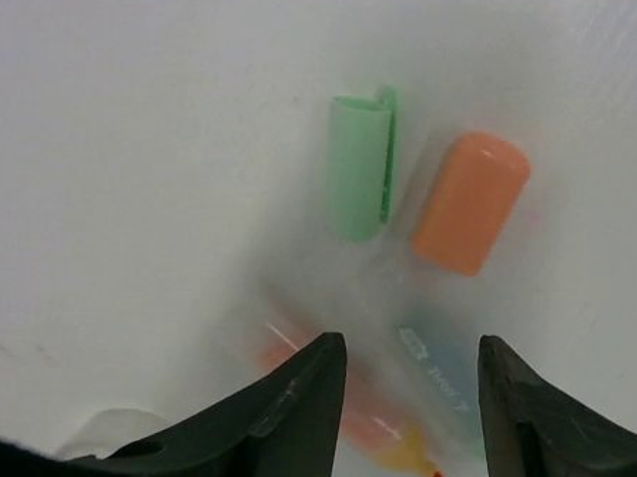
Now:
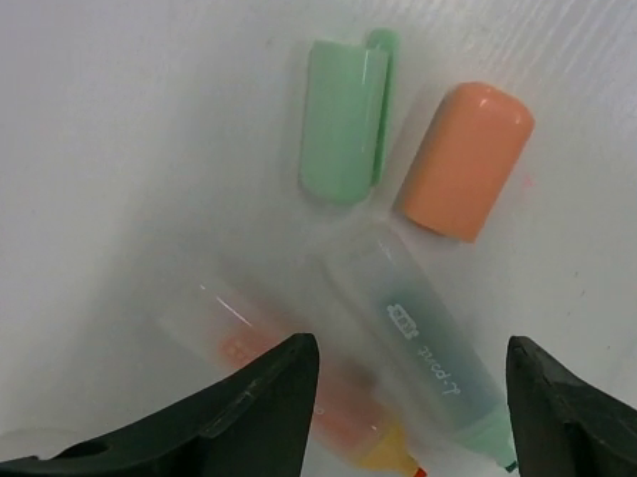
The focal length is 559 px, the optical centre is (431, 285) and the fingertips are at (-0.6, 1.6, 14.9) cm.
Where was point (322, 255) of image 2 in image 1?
[346, 282]
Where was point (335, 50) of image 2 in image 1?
[346, 107]
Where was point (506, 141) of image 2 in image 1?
[503, 185]
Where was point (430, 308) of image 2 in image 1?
[438, 333]
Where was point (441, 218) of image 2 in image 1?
[444, 254]
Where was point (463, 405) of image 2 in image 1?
[472, 420]
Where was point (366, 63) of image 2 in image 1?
[372, 118]
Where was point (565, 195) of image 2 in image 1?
[571, 230]
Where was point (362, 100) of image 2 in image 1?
[368, 151]
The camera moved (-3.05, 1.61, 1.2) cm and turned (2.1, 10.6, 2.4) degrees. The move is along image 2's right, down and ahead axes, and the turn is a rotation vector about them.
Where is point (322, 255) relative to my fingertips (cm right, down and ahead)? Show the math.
In image 1: (346, 282)
Lens distortion: small
With the camera's turn undone = (346, 282) rotated by (-2.1, -10.6, -2.4) degrees = (236, 309)
Parallax in x = 236 - 322 = -86 px
Pixels from centre = 236 - 431 = -195 px
Depth = (focal length · move right - pixels from centre · move ahead) / parallax = (559 · (-3.05) - (-195) · 1.2) / (-86) = (-1704.95 - (-234)) / (-86) = -1470.95 / (-86) = 17.1 cm
Right of the camera = (x - centre x) · depth / focal length = (322 - 431) · 17.1 / 559 = -3.3 cm
Down from the camera = (y - centre y) · depth / focal length = (255 - 285) · 17.1 / 559 = -0.9 cm
From the fingertips = (right, down, depth) - fingertips = (-3.3, -0.9, 17.1) - (-0.6, 1.6, 14.9) = (-2.7, -2.5, 2.2) cm
Between the fingers? no
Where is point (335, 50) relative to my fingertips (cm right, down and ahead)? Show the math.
In image 1: (346, 107)
Lens distortion: small
With the camera's turn undone = (346, 107) rotated by (-2.1, -10.6, -2.4) degrees = (230, 127)
Parallax in x = 230 - 335 = -105 px
Pixels from centre = 230 - 431 = -201 px
Depth = (focal length · move right - pixels from centre · move ahead) / parallax = (559 · (-3.05) - (-201) · 1.2) / (-105) = (-1704.95 - (-241.2)) / (-105) = -1463.75 / (-105) = 13.9 cm
Right of the camera = (x - centre x) · depth / focal length = (335 - 431) · 13.9 / 559 = -2.4 cm
Down from the camera = (y - centre y) · depth / focal length = (50 - 285) · 13.9 / 559 = -5.8 cm
From the fingertips = (right, down, depth) - fingertips = (-2.4, -5.8, 13.9) - (-0.6, 1.6, 14.9) = (-1.8, -7.4, -1.0) cm
Between the fingers? no
